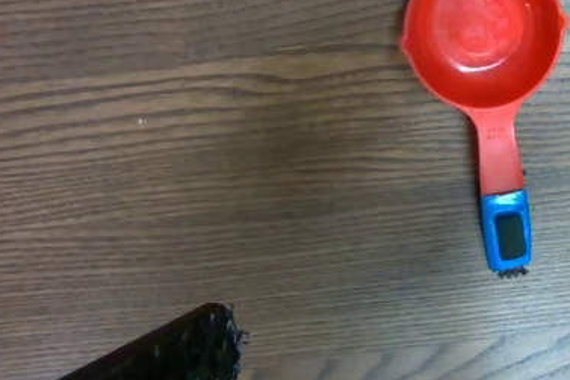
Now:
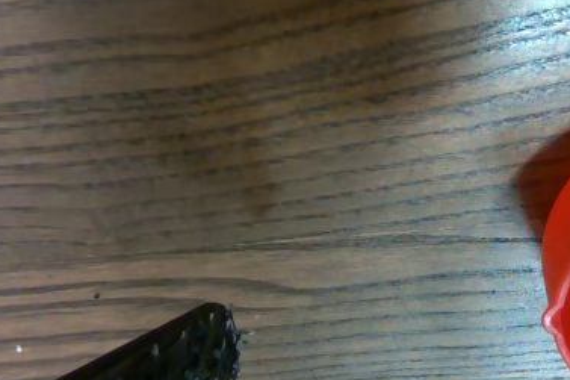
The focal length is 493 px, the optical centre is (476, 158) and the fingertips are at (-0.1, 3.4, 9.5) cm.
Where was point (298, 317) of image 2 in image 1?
[289, 98]
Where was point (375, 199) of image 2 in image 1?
[326, 22]
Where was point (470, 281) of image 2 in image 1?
[382, 72]
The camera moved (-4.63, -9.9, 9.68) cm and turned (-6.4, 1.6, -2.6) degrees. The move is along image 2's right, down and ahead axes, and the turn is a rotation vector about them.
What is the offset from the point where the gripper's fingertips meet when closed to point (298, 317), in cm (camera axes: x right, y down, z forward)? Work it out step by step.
In image 1: (289, 98)
Lens distortion: small
Corrected for the turn = (289, 98) rotated by (6.4, -1.6, 2.6) degrees = (273, 31)
Shift in y = 31 − 317 = -286 px
Pixels from centre = 31 − 158 = -127 px
Depth = (focal length × move down − pixels from centre × move ahead) / shift = (493 × (-9.9) − (-127) × 9.68) / (-286) = (-4880.7 − (-1229.36)) / (-286) = -3651.34 / (-286) = 12.8 cm
Right of the camera = (x − centre x) × depth / focal length = (298 − 476) × 12.8 / 493 = -4.6 cm
Down from the camera = (y − centre y) × depth / focal length = (317 − 158) × 12.8 / 493 = 4.1 cm
Offset = (right, down, depth) − fingertips = (-4.6, 4.1, 12.8) − (-0.1, 3.4, 9.5) = (-4.5, 0.7, 3.3) cm
Between the fingers? no
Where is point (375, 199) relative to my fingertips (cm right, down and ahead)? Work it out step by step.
In image 1: (326, 22)
Lens distortion: small
Corrected for the turn = (326, 22) rotated by (6.4, -1.6, 2.6) degrees = (313, -48)
Shift in y = -48 − 199 = -247 px
Pixels from centre = -48 − 158 = -206 px
Depth = (focal length × move down − pixels from centre × move ahead) / shift = (493 × (-9.9) − (-206) × 9.68) / (-247) = (-4880.7 − (-1994.08)) / (-247) = -2886.62 / (-247) = 11.7 cm
Right of the camera = (x − centre x) × depth / focal length = (375 − 476) × 11.7 / 493 = -2.4 cm
Down from the camera = (y − centre y) × depth / focal length = (199 − 158) × 11.7 / 493 = 1.0 cm
Offset = (right, down, depth) − fingertips = (-2.4, 1.0, 11.7) − (-0.1, 3.4, 9.5) = (-2.3, -2.4, 2.2) cm
Between the fingers? no
